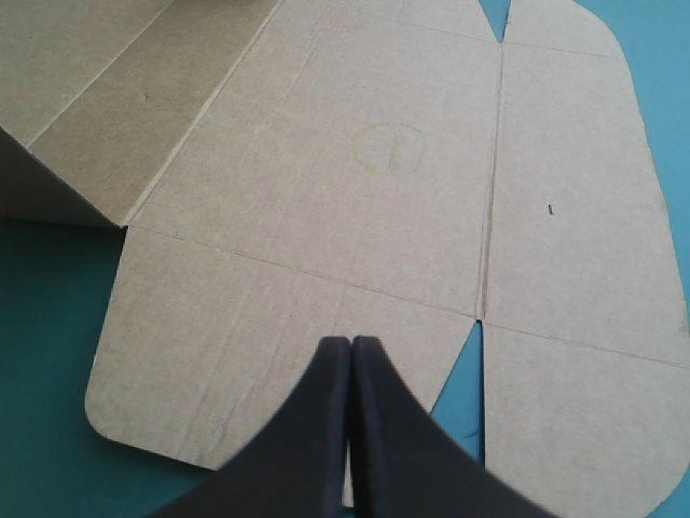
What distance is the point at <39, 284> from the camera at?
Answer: 260 mm
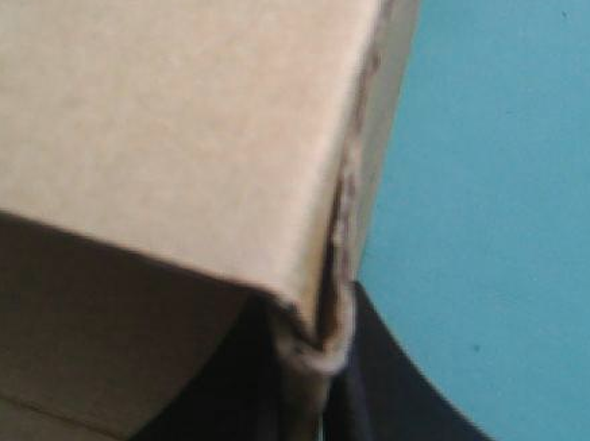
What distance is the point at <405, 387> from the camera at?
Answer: 86 mm
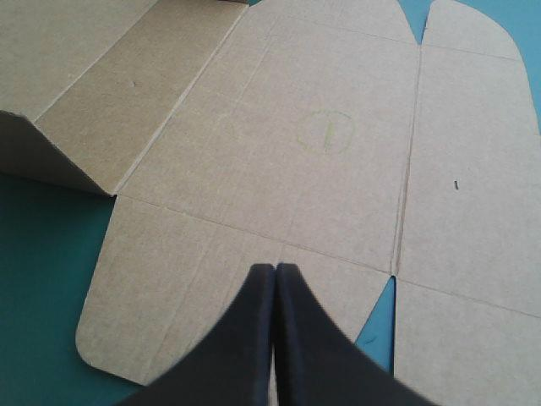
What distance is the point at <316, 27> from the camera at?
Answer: 421 mm
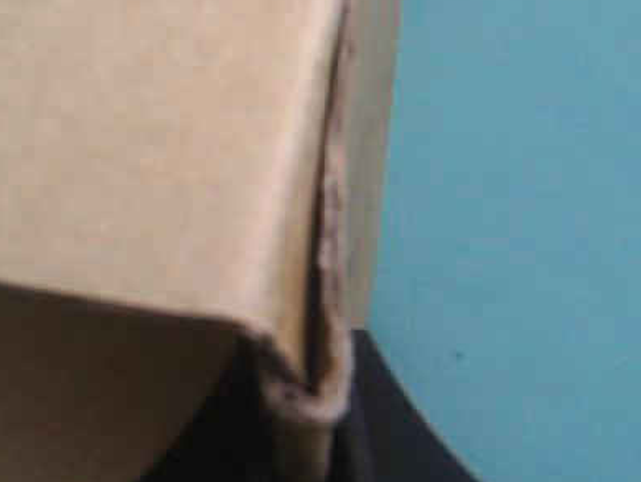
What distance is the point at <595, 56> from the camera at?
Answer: 328 mm
